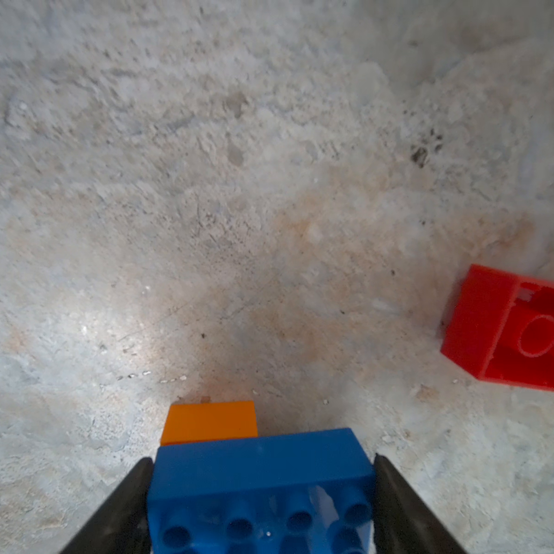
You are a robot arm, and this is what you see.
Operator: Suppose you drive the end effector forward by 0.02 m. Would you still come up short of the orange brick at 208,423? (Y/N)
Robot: N.
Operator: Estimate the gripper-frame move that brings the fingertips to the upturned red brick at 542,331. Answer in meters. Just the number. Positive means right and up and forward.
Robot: (+0.078, +0.041, +0.010)
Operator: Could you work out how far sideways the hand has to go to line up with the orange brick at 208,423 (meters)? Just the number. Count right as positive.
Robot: -0.016
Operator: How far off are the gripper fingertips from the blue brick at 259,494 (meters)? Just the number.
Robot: 0.016
